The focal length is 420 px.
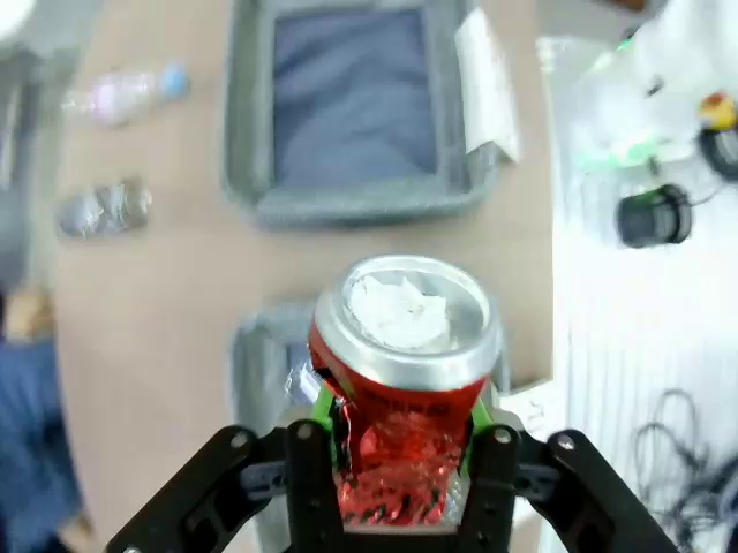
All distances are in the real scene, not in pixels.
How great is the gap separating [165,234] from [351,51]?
0.284 metres

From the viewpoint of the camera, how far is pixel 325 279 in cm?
41.2

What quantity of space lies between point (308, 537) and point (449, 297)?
7.9 centimetres

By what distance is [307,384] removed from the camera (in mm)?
405

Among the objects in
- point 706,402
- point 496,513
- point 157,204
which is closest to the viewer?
point 496,513

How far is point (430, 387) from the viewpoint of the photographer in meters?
0.100

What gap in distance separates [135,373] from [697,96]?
72.4 centimetres

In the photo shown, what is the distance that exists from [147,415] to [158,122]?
341 mm

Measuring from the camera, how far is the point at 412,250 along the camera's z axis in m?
0.409

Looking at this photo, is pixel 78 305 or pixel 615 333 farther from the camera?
pixel 615 333

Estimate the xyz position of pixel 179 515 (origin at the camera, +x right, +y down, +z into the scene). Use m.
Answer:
(-0.043, 0.053, 0.078)

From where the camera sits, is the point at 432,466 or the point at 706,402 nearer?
the point at 432,466

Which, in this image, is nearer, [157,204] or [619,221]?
[157,204]

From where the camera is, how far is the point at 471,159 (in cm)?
35.5

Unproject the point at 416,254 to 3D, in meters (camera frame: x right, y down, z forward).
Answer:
(0.047, -0.028, 0.408)

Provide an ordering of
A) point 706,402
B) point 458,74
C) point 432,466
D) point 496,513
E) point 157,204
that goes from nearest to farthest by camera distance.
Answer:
point 496,513 < point 432,466 < point 458,74 < point 157,204 < point 706,402

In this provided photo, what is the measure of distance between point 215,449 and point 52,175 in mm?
1815

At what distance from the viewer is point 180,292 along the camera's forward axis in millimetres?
420

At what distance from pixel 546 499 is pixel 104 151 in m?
0.540

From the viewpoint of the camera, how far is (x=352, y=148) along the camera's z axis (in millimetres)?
404

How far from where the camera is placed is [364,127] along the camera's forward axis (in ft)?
1.326

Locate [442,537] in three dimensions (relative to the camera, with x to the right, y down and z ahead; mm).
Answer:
(16, 54, 77)

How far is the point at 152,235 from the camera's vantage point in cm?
42.1
